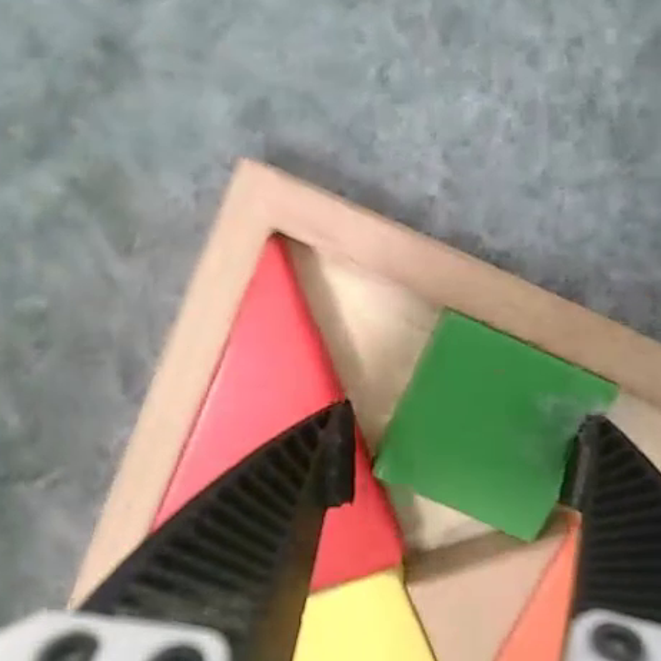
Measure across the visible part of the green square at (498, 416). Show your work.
Real size ≈ 3.6 cm
Edge pixels: (456, 510), (531, 346)
Size in the image = sqrt((531 - 456)^2 + (510 - 346)^2) = 180 px
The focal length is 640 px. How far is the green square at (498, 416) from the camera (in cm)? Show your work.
Distance = focal length * real size / size in the image = 640 * 3.6 / 180 = 12.8 cm
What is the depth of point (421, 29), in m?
0.122
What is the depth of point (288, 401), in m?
0.127
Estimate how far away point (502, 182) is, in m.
0.127
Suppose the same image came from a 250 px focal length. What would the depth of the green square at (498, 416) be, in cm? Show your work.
Distance = focal length * real size / size in the image = 250 * 3.6 / 180 = 5.0 cm
